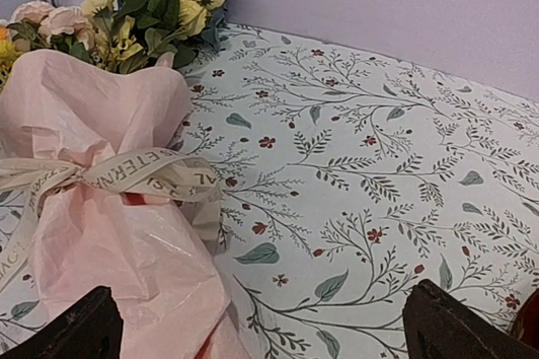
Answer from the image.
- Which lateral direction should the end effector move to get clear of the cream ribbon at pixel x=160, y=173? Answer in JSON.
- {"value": "right"}
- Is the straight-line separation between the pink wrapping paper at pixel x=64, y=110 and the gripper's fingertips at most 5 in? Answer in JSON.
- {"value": false}
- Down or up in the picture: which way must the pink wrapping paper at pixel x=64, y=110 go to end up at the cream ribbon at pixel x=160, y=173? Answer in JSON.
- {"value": "down"}
